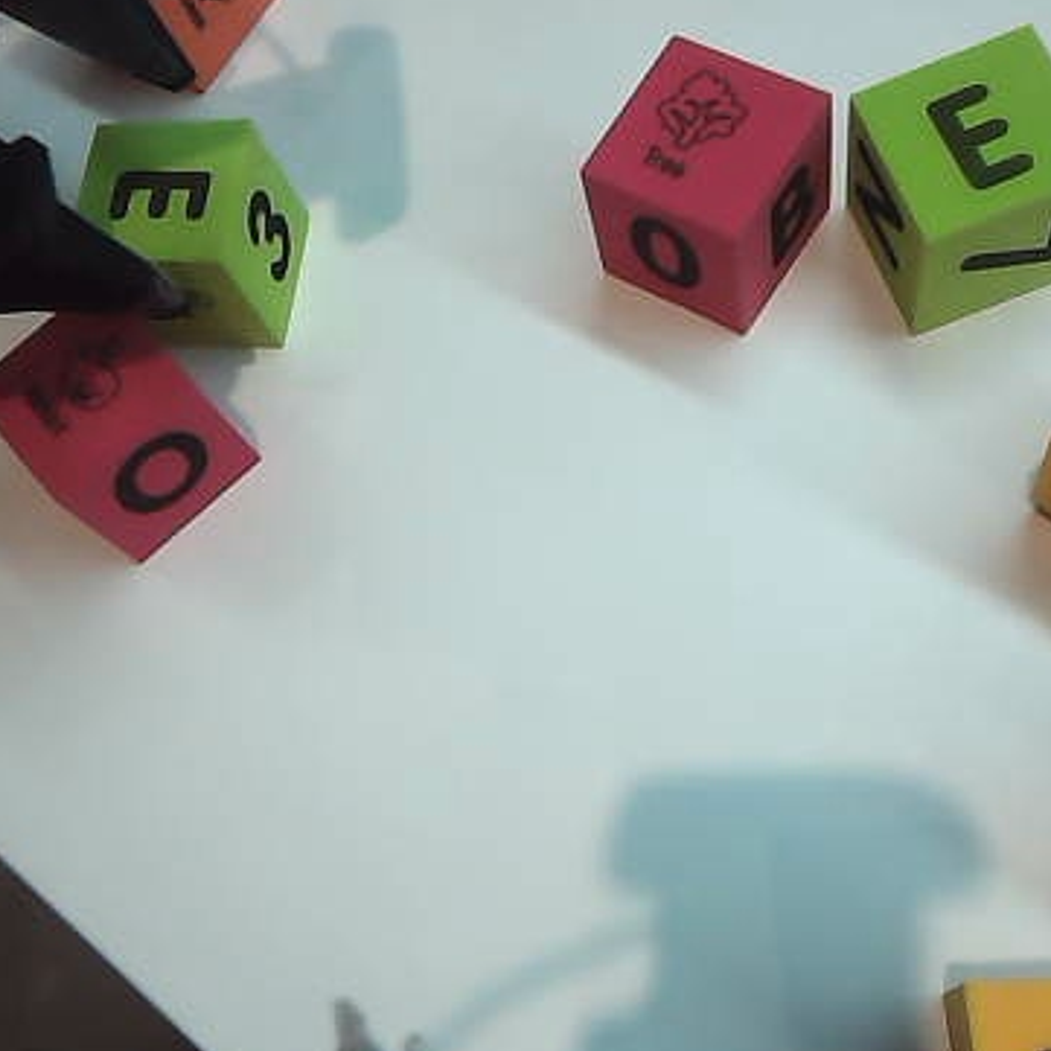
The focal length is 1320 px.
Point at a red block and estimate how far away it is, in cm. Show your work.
Position in the image: (708, 176)
Edges: (658, 292), (759, 69)
Size in the image = sqrt((759 - 658)^2 + (292 - 69)^2) = 245 px
True size: about 6.7 cm
Depth = focal length * true size / size in the image = 1320 * 6.7 / 245 = 36.1 cm
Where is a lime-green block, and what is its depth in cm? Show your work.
Position in the image: (979, 161)
Edges: (933, 62), (1024, 289)
Size in the image = sqrt((1024 - 933)^2 + (289 - 62)^2) = 245 px
True size: about 6.7 cm
Depth = focal length * true size / size in the image = 1320 * 6.7 / 245 = 36.1 cm
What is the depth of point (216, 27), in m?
0.461
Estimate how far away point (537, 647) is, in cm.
37.6
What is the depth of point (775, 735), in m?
0.354
